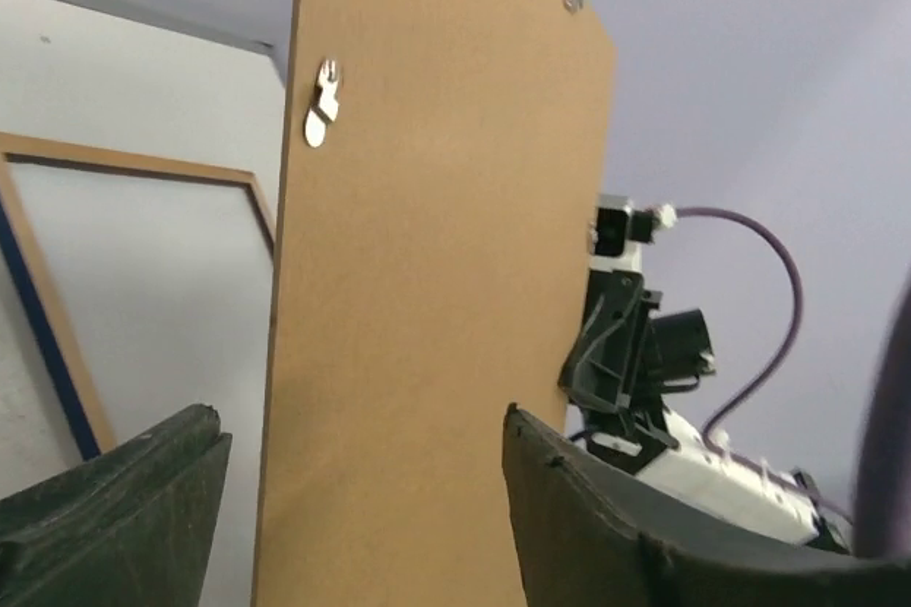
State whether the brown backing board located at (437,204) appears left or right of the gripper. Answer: Right
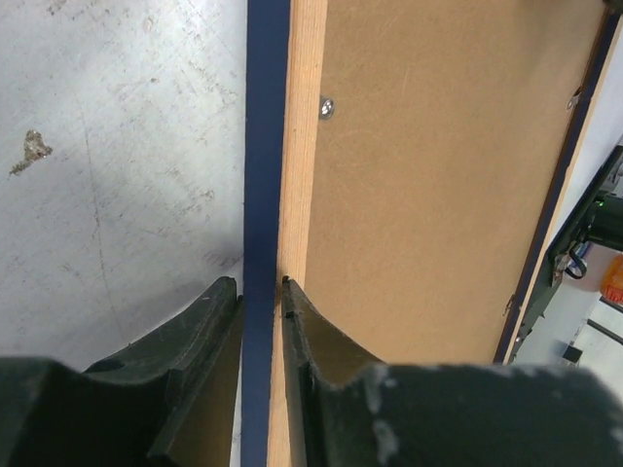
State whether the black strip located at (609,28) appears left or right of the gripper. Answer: Right
